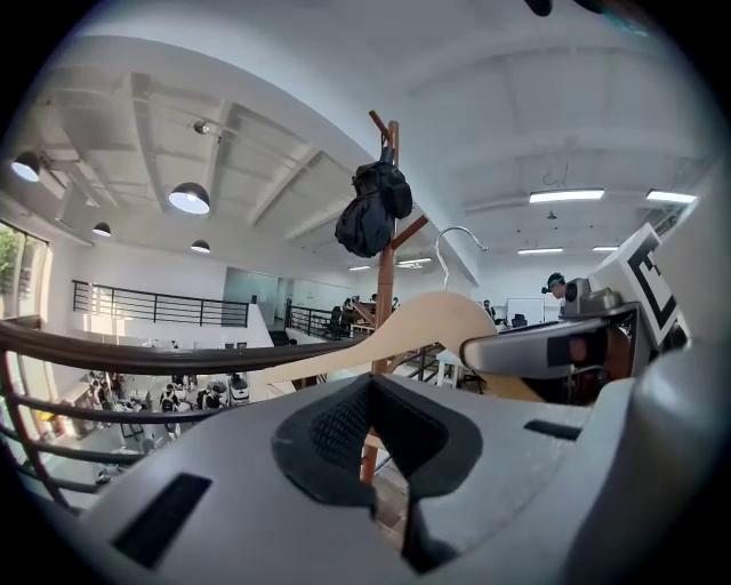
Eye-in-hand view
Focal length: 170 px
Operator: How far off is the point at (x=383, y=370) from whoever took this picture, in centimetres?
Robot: 31.9 centimetres
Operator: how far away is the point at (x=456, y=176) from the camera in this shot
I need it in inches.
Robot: 98.5 inches
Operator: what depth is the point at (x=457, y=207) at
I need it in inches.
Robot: 127.9 inches
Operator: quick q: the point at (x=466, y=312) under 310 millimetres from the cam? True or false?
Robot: True
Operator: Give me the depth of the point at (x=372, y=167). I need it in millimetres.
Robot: 289 millimetres
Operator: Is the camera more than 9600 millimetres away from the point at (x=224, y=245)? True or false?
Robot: False
